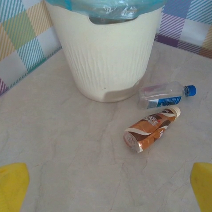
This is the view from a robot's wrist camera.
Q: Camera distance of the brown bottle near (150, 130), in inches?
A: Approx. 14.9 in.
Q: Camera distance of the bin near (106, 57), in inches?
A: Approx. 14.2 in.
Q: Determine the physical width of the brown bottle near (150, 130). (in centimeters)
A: Approx. 5.5 cm.
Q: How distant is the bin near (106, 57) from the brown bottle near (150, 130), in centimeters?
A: Approx. 18.3 cm.
